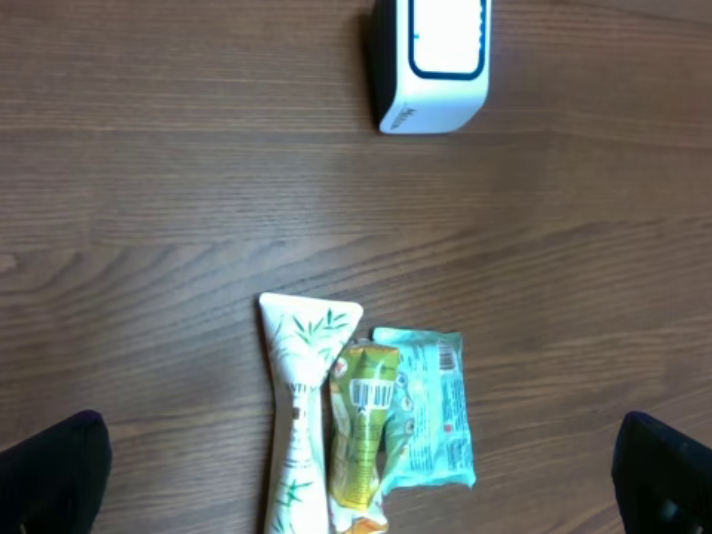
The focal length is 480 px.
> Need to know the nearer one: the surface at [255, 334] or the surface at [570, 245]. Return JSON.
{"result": "surface at [255, 334]"}
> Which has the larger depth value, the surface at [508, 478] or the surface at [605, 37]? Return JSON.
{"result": "surface at [605, 37]"}
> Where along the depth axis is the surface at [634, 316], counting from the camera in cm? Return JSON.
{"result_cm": 52.3}
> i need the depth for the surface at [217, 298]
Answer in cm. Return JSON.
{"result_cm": 36.9}
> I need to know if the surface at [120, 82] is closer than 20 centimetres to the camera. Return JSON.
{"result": false}
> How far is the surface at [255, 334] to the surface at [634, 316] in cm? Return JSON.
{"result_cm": 40.8}
